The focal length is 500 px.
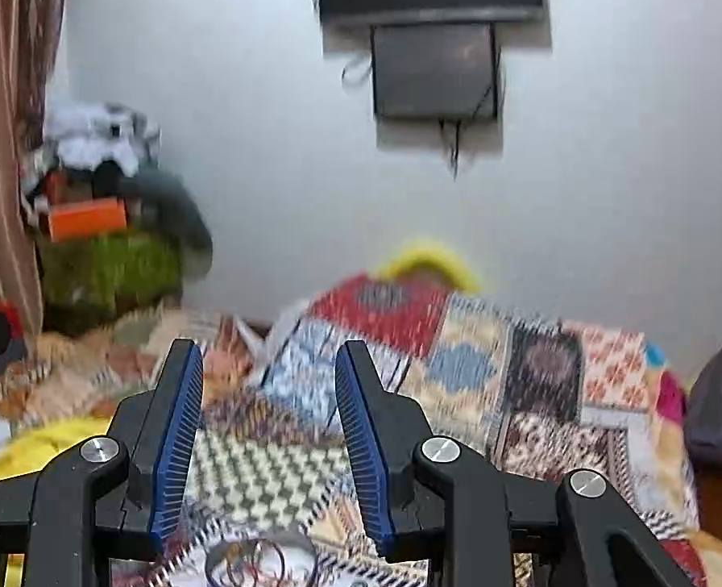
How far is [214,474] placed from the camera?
1.785 feet

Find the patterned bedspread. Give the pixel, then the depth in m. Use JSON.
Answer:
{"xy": [488, 370], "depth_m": 0.852}

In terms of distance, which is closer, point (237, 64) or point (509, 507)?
point (509, 507)

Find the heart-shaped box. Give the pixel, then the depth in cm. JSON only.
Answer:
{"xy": [263, 577], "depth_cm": 39.2}

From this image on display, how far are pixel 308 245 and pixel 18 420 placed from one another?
1.22 metres

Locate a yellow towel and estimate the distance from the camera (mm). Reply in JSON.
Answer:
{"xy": [37, 447], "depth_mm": 579}

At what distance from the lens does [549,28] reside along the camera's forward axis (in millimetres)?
1305

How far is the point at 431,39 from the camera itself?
1373mm

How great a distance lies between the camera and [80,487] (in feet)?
0.22

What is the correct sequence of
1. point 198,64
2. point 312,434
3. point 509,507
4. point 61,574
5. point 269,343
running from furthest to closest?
point 198,64 → point 269,343 → point 312,434 → point 509,507 → point 61,574

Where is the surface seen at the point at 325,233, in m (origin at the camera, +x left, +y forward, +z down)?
(0.125, 1.779, -0.215)

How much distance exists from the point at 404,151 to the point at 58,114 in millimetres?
1385

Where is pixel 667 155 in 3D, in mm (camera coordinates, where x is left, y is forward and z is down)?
(-990, 1311, -385)

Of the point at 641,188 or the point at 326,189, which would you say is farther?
the point at 326,189

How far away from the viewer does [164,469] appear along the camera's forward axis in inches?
3.10

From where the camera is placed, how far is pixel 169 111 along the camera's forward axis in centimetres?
181.8

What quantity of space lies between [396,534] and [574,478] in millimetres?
32

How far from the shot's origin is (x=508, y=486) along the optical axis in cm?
8.2

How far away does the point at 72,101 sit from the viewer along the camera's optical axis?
1.96 m

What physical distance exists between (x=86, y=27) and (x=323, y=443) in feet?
7.14
